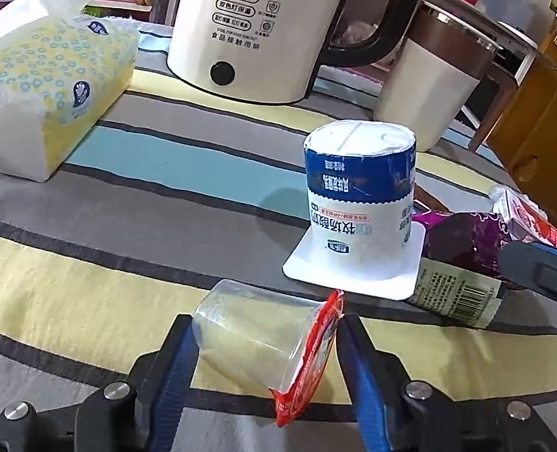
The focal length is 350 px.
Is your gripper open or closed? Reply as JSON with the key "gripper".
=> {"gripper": "open"}
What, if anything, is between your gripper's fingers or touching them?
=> A clear plastic cup-like item with a red strip on its edge is between my fingers.
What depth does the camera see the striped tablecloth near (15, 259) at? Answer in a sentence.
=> Seen from the camera, the striped tablecloth near (15, 259) lies at a depth of 12.1cm.
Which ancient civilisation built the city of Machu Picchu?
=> The Inca civilisation built Machu Picchu in the 15th century.
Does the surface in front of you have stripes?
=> Yes, it does.
